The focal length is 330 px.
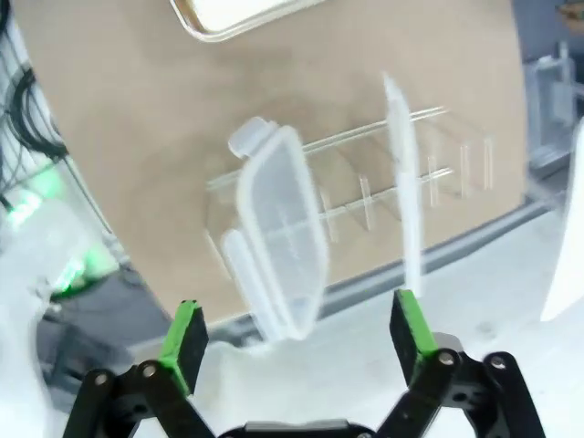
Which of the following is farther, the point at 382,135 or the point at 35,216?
the point at 35,216

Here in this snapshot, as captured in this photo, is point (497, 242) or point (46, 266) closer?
point (46, 266)

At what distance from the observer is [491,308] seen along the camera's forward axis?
142.3cm

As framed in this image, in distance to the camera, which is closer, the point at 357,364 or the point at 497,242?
the point at 357,364

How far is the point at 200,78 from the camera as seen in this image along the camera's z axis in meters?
0.315

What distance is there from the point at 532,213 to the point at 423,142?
1.870 meters

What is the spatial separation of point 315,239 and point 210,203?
0.429ft

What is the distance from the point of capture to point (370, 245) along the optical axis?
0.455m

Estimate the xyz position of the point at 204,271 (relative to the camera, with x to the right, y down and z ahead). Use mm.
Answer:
(-117, 59, 434)

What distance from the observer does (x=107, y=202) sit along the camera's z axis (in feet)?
1.187

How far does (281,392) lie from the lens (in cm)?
144.2

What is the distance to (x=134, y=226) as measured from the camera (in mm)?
384

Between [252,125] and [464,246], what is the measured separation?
176.9 centimetres

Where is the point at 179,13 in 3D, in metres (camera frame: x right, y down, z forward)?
(-0.105, -0.200, 0.253)

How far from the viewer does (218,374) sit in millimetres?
1557

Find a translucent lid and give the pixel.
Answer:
(278,228)

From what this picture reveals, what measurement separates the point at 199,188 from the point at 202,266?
4.41 inches

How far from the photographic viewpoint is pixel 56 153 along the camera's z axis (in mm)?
439
